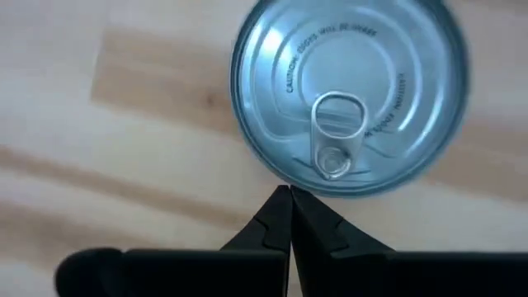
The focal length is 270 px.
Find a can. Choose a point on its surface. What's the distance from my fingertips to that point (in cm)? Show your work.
Where the fingertips would meet: pixel (290, 195), depth ≈ 10.9 cm
Can: pixel (349, 82), depth ≈ 12.8 cm
Forward = object depth − fingertip depth = 12.8 − 10.9 = 1.9 cm
Right of the fingertips ≈ 3.0 cm
Down from the fingertips ≈ -5.0 cm
Straight-line distance = √(forward² + right² + down²) = √(1.9² + 3.0² + (-5.0)²) = 6.1 cm
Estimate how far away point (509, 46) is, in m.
0.12
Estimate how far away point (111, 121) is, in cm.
13.2
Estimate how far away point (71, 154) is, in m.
0.13
